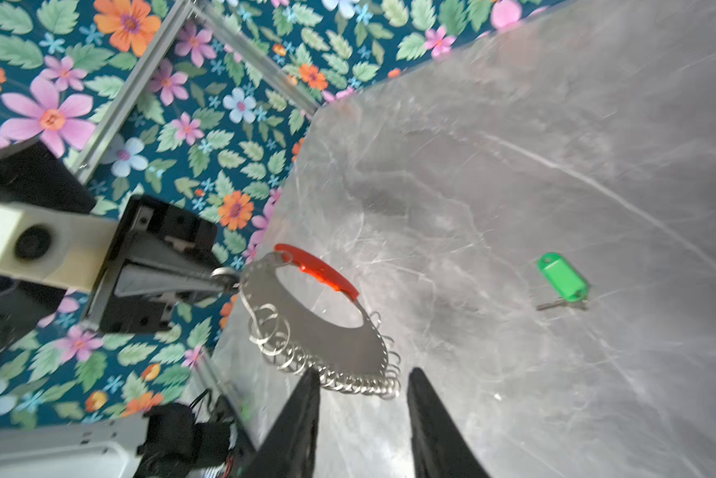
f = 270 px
The green key tag within 18 cm of the fingers' ends?

No

